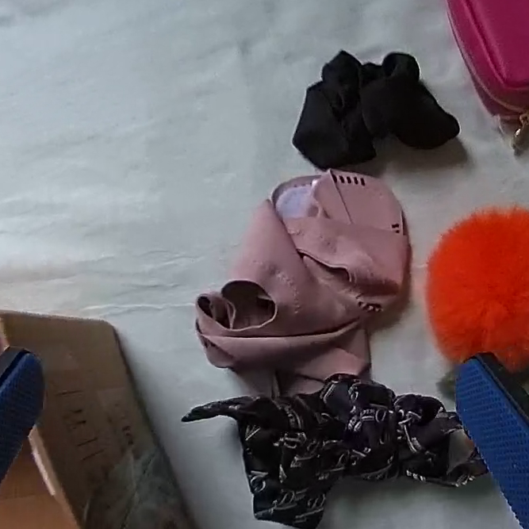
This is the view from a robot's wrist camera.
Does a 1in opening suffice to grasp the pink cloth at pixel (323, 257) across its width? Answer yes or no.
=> no
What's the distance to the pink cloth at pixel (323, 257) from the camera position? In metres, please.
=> about 0.205m
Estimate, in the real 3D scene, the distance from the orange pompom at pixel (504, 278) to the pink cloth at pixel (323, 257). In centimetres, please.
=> about 7.6cm
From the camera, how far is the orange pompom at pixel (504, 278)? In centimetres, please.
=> about 16.6cm
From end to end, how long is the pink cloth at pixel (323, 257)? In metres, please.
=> about 0.109m
